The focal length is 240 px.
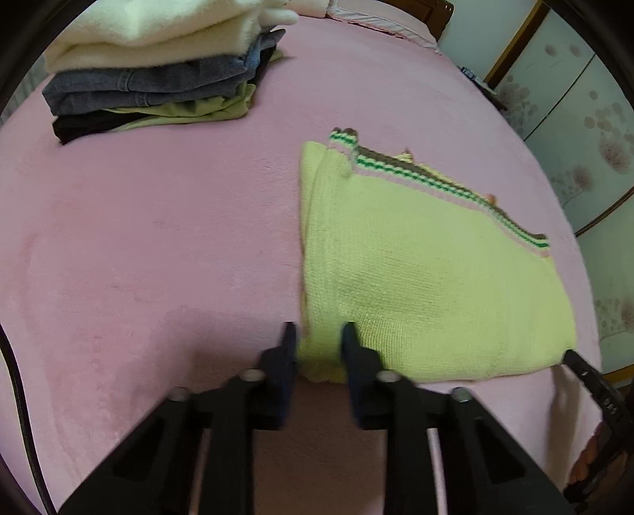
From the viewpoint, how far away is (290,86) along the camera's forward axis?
222 mm

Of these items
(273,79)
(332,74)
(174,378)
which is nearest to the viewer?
(174,378)

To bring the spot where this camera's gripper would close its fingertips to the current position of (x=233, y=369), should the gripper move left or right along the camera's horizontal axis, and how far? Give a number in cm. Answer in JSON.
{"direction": "left", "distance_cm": 4.0}

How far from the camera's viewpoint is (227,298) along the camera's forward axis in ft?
0.38

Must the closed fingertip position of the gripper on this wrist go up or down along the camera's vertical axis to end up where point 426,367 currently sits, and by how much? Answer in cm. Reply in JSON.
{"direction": "down", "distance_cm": 2.1}

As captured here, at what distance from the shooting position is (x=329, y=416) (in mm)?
109

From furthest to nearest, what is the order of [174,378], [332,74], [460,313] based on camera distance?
1. [332,74]
2. [460,313]
3. [174,378]

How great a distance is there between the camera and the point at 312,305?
0.12 m

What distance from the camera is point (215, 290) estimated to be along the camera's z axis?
0.12 metres

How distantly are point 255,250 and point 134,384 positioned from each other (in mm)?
99

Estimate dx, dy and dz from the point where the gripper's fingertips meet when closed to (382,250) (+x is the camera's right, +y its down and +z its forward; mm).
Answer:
(37, -44, 0)

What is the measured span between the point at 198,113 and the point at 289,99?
0.10m

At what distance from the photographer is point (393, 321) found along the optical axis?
123 mm

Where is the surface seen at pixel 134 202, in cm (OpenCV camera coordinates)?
(-12.0, -4.3, 12.3)

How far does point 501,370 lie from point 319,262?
155 millimetres

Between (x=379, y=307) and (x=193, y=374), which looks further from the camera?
(x=379, y=307)

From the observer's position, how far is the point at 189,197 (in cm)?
13.5

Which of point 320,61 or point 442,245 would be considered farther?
point 320,61

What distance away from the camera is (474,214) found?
0.583ft

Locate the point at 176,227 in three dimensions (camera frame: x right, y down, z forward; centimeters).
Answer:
(-8.1, -2.4, 12.4)

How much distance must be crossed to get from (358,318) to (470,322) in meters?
0.08

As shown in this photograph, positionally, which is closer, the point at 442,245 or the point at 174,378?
the point at 174,378

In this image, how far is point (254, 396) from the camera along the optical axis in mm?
69

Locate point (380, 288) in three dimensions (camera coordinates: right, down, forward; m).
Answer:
(0.034, 0.011, 0.124)

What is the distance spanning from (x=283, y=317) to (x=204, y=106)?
18.8 cm

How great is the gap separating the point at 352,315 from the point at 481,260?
117 mm

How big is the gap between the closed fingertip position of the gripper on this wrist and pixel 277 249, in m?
0.05
